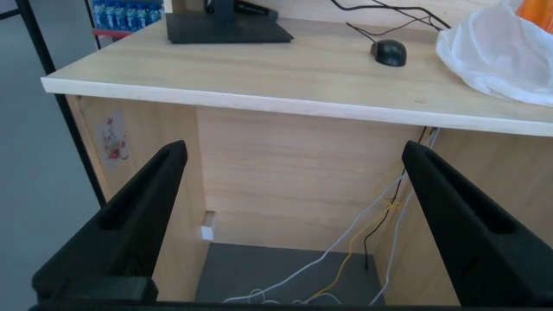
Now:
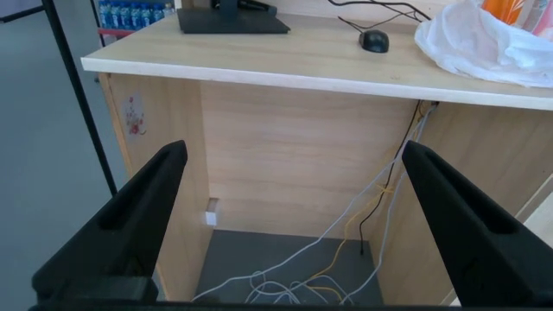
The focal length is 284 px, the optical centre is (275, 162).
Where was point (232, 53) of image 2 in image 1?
[225, 70]
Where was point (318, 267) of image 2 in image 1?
[321, 284]
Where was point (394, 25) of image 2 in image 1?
[409, 31]
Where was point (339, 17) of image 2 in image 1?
[347, 23]
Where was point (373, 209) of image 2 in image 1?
[379, 223]
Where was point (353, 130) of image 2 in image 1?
[360, 142]
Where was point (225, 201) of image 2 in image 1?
[222, 214]
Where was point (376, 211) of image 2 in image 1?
[382, 225]
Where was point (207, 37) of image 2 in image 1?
[198, 48]
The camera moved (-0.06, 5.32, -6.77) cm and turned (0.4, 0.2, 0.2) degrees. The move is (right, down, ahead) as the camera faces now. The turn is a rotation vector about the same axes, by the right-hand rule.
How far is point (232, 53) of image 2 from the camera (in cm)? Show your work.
Match in image 1: (225, 70)
Lens distortion: small
Without the rotation = (225, 70) rotated by (-0.4, -0.2, -0.2) degrees = (224, 72)
Shift in y = 72 - 53 = 19 px
Pixels from centre = 72 - 162 = -90 px
Depth = (focal length * move down - pixels from centre * move ahead) / shift = (284 * 5.32 - (-90) * (-6.77)) / 19 = (1510.88 - 609.3) / 19 = 901.58 / 19 = 47.5 cm
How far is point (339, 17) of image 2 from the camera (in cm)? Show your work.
Match in image 1: (347, 23)
Lens distortion: small
Without the rotation = (347, 23) rotated by (-0.4, -0.2, -0.2) degrees = (345, 25)
Shift in y = 25 - 17 = 8 px, too small to triangulate
Depth by eye ≈ 76.8 cm
